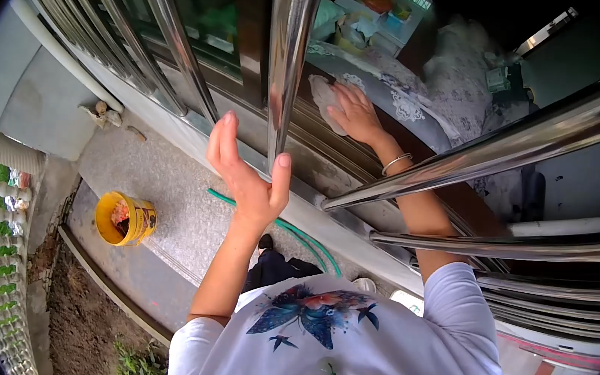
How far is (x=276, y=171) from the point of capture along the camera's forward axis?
0.795ft

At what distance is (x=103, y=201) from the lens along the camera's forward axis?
0.98 metres

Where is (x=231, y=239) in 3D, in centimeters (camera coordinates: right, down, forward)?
(-9.4, 7.1, 29.7)

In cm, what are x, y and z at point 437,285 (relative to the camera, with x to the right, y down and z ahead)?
(18.4, 13.0, 24.5)

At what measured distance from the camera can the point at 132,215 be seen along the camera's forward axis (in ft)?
3.32

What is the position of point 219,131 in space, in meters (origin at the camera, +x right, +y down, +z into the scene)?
(-0.079, -0.055, 0.210)

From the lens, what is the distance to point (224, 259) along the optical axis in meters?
0.30

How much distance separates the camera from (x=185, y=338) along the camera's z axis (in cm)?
24.6

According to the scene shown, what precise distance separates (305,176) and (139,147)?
161.5 centimetres

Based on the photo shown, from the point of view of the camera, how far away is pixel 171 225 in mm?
1352

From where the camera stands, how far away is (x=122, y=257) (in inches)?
53.01

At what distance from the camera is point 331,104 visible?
1.473 ft

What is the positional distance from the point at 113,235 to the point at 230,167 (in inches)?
51.46

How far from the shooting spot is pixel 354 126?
1.407ft
